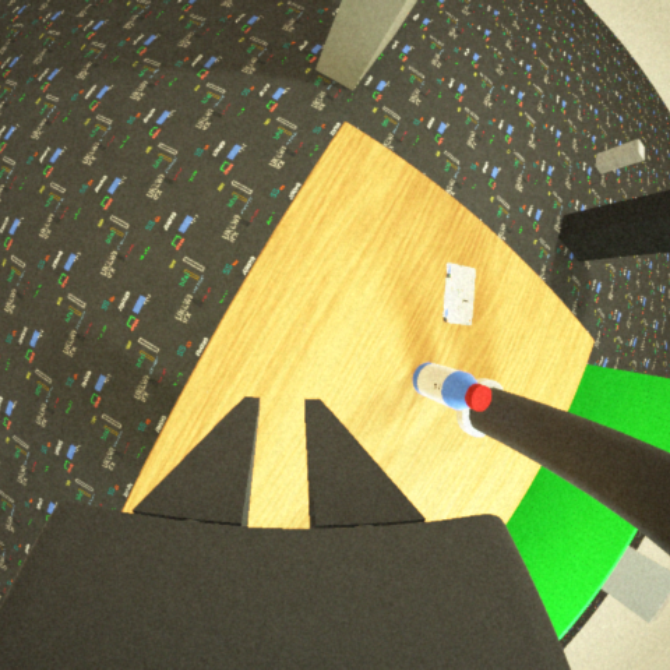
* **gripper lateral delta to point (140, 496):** Left: 20.1 cm.
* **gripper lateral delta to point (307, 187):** Right: 2.7 cm.
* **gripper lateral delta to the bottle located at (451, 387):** Right: 19.3 cm.
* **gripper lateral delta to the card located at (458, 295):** Right: 25.1 cm.
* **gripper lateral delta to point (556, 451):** Right: 28.6 cm.
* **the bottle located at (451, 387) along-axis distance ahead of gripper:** 22.2 cm.
